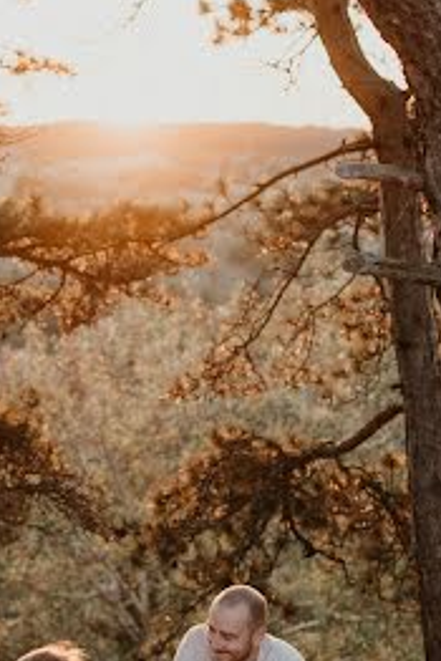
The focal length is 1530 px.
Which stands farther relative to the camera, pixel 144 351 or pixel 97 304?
pixel 144 351

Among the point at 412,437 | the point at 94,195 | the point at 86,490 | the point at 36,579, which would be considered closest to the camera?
the point at 412,437

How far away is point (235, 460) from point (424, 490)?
1.65 metres

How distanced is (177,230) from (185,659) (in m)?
4.94

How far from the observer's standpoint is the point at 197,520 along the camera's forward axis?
11166 mm

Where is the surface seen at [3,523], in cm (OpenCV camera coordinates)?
(-164, 146, 1143)

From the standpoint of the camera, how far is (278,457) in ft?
36.7

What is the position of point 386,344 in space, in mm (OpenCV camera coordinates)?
(1279, 111, 11910)

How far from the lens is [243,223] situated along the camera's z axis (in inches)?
434

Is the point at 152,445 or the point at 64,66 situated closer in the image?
the point at 64,66

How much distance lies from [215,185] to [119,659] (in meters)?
14.8

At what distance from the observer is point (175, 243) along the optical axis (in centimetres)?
1106

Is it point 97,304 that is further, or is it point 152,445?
point 152,445

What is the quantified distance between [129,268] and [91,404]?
50.4 feet

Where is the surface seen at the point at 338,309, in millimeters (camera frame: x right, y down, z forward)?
(904, -160, 11824)

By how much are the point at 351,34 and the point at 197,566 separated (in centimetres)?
401

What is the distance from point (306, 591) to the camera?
79.3 feet

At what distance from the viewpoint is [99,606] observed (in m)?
23.9

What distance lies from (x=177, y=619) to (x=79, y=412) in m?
14.8

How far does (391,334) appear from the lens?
10954mm

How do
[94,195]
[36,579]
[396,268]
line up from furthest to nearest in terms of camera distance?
[94,195], [36,579], [396,268]

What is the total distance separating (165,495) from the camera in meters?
11.2

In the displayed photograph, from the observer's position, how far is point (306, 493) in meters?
11.2
